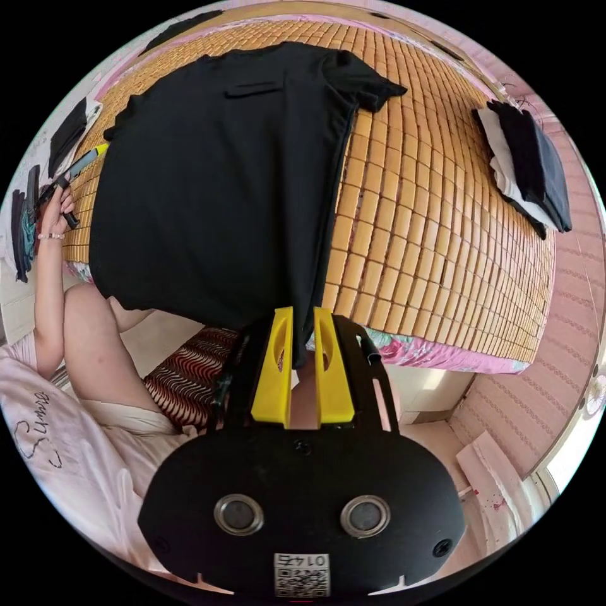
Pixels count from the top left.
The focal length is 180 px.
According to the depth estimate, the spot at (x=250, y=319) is 20 centimeters from the camera.
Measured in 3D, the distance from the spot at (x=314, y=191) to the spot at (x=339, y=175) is 3 centimeters.
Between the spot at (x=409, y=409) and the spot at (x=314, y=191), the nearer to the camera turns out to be the spot at (x=314, y=191).
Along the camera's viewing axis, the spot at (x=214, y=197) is 16 centimeters out.
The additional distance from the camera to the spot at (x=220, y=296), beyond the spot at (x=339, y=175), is 4 centimeters.
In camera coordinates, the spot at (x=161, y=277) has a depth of 18 centimeters.
